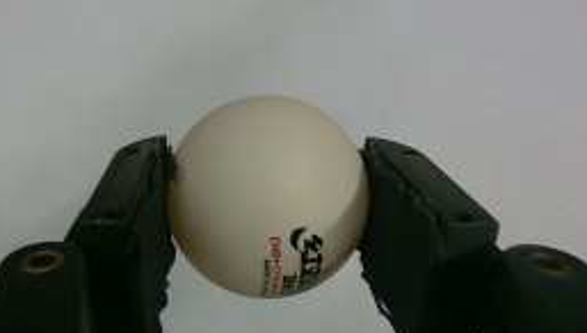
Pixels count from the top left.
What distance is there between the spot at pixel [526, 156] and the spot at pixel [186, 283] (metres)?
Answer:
Approx. 0.188 m.
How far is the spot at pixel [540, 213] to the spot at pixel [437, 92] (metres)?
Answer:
Approx. 0.080 m.
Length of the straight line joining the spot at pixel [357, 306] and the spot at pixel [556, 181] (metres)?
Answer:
Approx. 0.125 m.
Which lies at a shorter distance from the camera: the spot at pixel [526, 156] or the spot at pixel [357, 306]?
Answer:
The spot at pixel [357, 306].
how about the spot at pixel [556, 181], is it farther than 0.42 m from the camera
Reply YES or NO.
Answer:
NO.
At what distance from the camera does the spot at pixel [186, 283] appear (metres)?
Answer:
Approx. 0.232 m.
